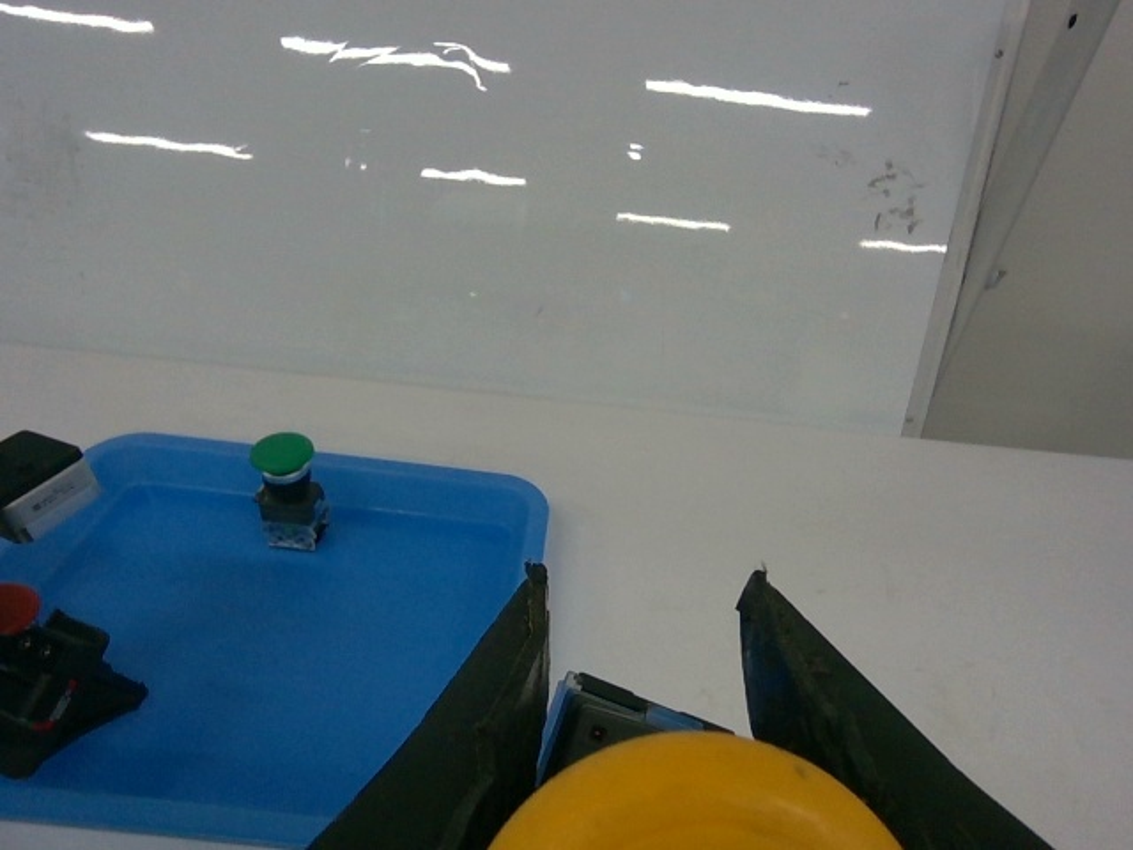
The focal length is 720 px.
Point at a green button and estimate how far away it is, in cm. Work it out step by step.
Pixel: (280, 452)
Edge pixels: (250, 454), (312, 454)
Size in the image = 312 - 250 = 62 px
True size ~ 3.7 cm
Depth = focal length * true size / size in the image = 720 * 3.7 / 62 = 43.0 cm
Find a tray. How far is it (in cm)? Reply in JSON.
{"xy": [289, 664], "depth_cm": 40.5}
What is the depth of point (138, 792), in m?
0.34
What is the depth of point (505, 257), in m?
0.63
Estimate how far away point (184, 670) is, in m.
0.40
